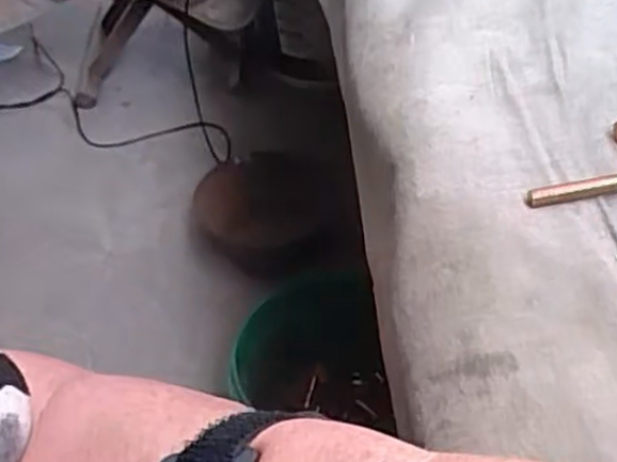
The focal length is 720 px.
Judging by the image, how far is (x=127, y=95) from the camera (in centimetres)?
125.8

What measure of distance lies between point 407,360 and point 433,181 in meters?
0.080

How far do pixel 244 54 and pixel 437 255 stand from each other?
1.011 metres

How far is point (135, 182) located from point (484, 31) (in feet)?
2.586

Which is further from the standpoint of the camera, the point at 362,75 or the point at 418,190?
the point at 362,75

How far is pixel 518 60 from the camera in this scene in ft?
1.157

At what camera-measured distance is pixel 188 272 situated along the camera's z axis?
942mm

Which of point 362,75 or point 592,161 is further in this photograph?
point 362,75

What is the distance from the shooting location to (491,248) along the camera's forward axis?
0.268m

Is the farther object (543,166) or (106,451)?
(543,166)

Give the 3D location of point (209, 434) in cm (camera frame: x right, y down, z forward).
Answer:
(-2.7, 6.0, 21.7)

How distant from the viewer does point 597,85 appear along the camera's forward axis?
13.02 inches

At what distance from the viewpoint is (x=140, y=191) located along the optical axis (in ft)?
3.479

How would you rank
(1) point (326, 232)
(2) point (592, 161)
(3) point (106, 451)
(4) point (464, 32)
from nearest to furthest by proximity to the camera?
1. (3) point (106, 451)
2. (2) point (592, 161)
3. (4) point (464, 32)
4. (1) point (326, 232)

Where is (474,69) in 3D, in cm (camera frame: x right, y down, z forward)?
(8.2, -7.9, 34.8)

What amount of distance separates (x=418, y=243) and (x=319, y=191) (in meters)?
0.637

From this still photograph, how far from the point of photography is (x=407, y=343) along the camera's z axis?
266 millimetres

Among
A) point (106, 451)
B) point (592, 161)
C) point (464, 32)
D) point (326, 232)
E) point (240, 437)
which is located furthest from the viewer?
point (326, 232)

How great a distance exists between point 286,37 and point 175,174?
287 mm

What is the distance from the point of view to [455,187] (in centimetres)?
29.7

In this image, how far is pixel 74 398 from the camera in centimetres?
27.3

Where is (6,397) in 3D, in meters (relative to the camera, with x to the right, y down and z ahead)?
(-0.100, 0.058, 0.268)

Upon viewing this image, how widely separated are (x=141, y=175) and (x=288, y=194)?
277 millimetres
